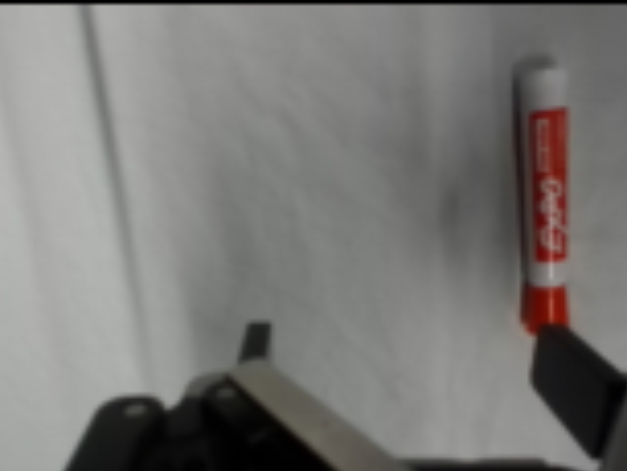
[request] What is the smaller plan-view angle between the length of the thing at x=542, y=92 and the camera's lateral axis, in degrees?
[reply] 83
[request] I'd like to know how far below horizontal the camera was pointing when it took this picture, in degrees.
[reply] 79
